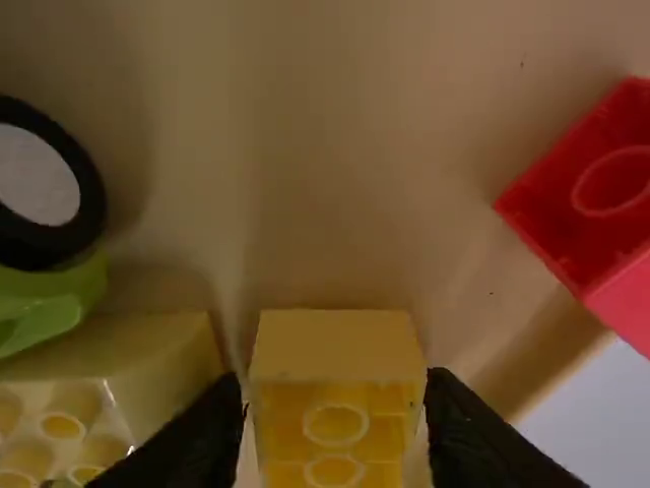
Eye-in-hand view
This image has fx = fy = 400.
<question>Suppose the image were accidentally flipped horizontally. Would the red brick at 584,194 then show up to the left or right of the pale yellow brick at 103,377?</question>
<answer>left</answer>
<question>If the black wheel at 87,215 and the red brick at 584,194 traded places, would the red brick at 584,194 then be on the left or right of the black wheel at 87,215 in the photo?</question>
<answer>left</answer>
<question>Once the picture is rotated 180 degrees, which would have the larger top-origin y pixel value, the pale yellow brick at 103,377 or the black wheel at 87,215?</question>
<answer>the black wheel</answer>
